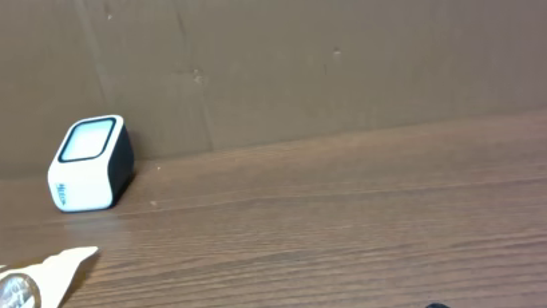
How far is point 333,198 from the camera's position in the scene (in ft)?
1.58

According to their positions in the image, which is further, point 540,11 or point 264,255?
point 540,11

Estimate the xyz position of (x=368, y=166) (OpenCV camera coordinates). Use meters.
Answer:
(0.109, 0.015, 0.535)

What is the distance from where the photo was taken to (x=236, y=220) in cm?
47.4

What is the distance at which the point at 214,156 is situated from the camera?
2.101 ft

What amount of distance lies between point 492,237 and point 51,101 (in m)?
0.61

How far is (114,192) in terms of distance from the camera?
545mm

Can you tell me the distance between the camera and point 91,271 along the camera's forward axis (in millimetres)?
426

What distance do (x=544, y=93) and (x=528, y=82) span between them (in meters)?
0.03

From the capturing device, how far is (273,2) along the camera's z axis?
0.57 metres

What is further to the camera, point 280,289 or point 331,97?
point 331,97

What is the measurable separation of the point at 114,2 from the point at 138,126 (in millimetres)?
186

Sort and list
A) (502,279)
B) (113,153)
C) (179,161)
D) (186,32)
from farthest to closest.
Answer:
(179,161) → (186,32) → (113,153) → (502,279)

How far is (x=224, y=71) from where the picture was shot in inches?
24.12

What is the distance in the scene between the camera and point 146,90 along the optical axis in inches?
24.88

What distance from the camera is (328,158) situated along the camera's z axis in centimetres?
57.0

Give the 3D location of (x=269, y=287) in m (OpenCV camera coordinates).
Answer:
(-0.004, 0.113, 0.369)

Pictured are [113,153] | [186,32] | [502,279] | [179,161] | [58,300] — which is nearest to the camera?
[502,279]

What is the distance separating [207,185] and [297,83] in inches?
7.45

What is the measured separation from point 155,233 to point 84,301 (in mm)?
111

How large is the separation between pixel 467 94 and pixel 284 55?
243 millimetres

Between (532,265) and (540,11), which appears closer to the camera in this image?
(532,265)

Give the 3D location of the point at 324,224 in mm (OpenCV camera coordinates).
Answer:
(49, 70, 442)
